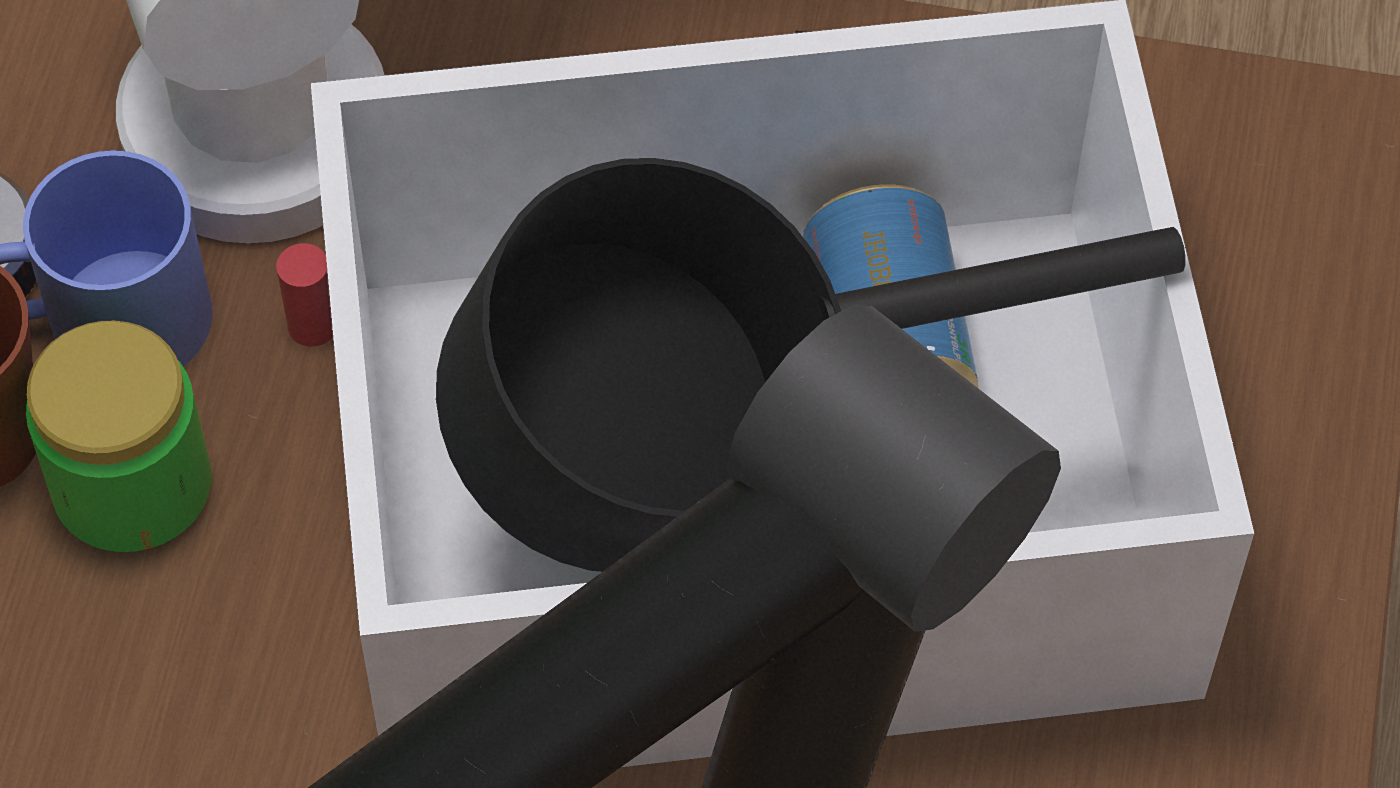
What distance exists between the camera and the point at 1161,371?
1.633 metres

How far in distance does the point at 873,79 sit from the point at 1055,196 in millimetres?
160

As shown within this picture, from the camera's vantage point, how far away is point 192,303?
1746mm

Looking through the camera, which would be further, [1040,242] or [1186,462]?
[1040,242]

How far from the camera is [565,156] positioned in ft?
5.631

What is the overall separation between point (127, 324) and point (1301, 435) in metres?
0.595

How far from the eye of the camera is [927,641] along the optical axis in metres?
1.586

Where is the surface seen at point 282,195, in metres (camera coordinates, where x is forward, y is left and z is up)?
(1.788, 0.217, 0.103)

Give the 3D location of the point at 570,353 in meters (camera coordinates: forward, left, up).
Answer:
(1.607, 0.061, 0.019)

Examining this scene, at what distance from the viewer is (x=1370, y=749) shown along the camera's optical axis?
1.667 m

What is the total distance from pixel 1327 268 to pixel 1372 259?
0.025 metres

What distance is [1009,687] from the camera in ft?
5.382

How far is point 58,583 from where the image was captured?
5.612ft

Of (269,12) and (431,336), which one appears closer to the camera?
(269,12)

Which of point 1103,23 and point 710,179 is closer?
point 710,179

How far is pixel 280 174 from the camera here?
179.5cm

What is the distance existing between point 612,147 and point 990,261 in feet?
0.733
